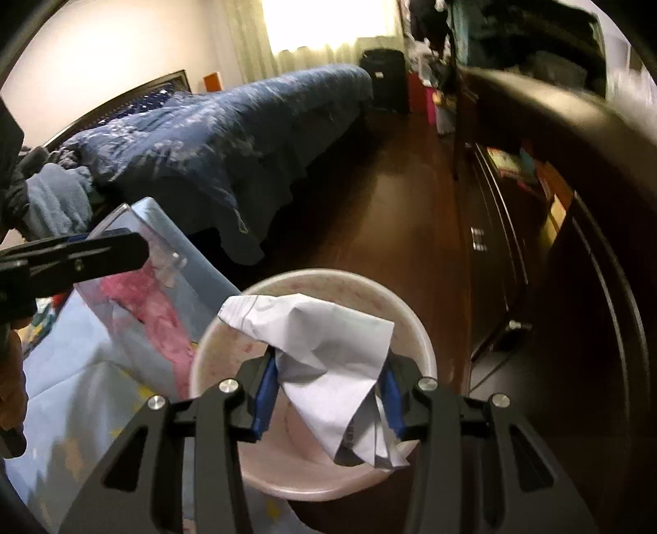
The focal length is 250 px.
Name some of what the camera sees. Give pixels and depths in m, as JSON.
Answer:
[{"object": "bed", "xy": [230, 136], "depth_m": 0.521}, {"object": "crumpled white paper", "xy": [329, 362], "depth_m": 0.090}, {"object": "pale round bin", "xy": [415, 329], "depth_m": 0.204}]

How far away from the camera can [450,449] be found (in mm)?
47

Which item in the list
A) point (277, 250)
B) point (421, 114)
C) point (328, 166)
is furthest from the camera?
point (421, 114)

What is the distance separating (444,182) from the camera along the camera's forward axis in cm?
116.4

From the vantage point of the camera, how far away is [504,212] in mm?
405

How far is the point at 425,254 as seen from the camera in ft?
2.761

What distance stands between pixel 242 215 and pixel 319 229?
47.0 cm

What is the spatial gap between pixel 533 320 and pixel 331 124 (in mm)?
1262

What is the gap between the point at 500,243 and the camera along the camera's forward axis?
1.368ft

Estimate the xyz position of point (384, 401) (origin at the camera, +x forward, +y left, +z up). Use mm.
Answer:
(82, -20, -47)

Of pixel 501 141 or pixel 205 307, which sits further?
pixel 501 141

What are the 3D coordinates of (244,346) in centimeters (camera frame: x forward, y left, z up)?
(27.0, 9.7, -8.5)

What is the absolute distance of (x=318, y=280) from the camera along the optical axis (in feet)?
0.879

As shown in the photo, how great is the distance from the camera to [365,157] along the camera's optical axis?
4.797 ft

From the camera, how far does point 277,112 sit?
663mm

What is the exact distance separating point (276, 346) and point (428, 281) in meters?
0.750

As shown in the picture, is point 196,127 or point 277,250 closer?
point 196,127

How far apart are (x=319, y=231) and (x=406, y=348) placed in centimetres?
82.4
